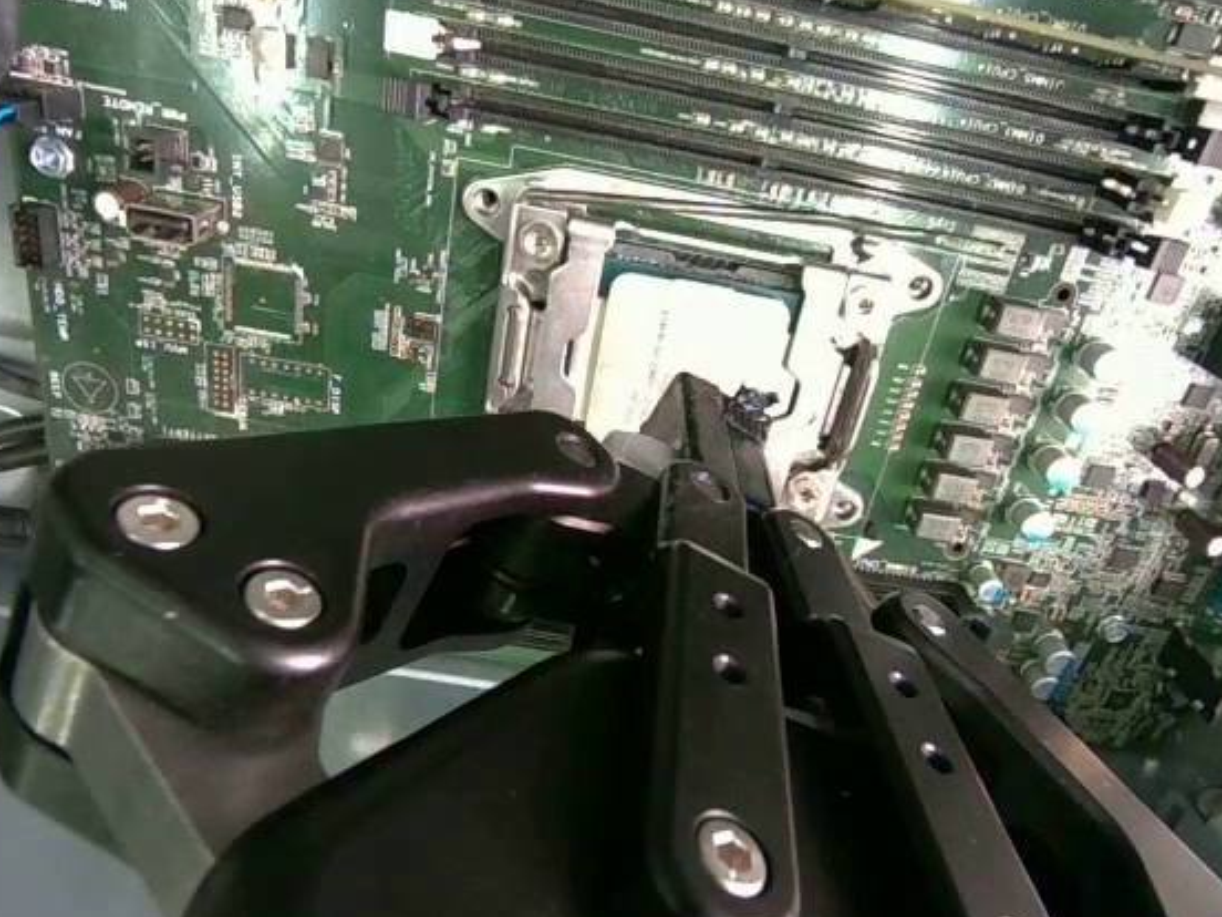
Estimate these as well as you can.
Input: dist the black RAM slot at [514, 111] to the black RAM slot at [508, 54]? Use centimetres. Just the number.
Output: 1.0
